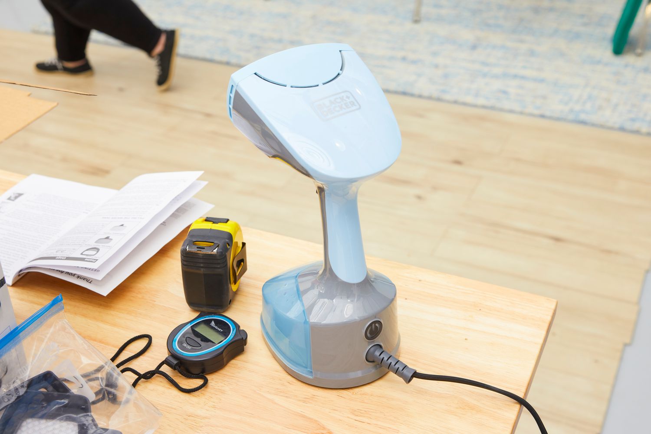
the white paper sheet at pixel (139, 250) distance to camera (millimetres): 912
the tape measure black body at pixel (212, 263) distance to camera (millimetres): 820
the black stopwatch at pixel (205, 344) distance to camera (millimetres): 805
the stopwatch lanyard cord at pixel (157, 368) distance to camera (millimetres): 798
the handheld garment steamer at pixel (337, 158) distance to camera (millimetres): 707
